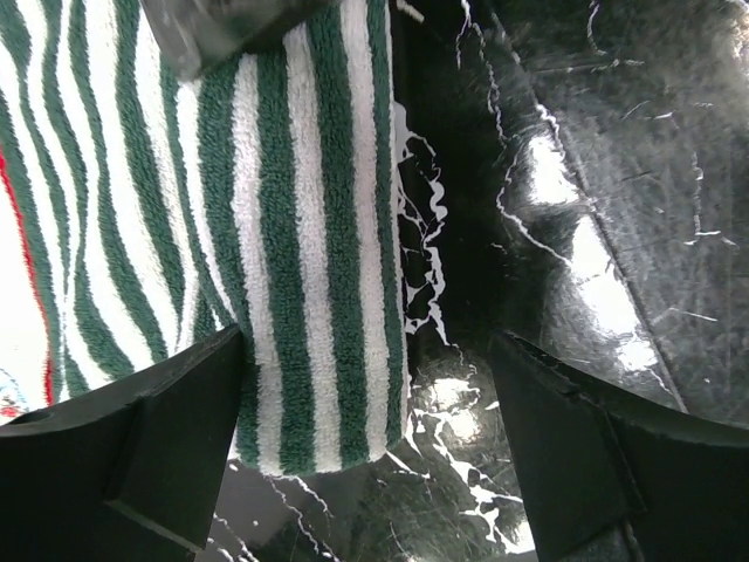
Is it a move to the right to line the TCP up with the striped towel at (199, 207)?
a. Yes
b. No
b

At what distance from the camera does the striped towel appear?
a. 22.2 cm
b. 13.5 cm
b

